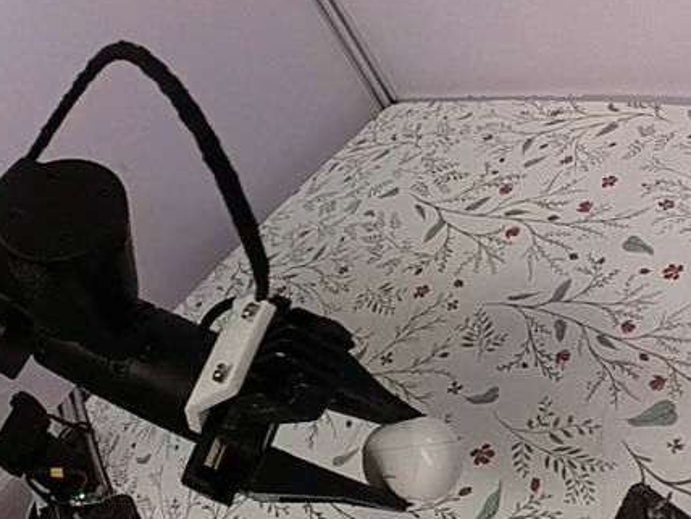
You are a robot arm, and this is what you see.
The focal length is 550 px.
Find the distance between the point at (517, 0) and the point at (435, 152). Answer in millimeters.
228 mm
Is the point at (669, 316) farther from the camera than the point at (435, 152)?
nope
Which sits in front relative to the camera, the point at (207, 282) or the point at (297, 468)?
the point at (297, 468)
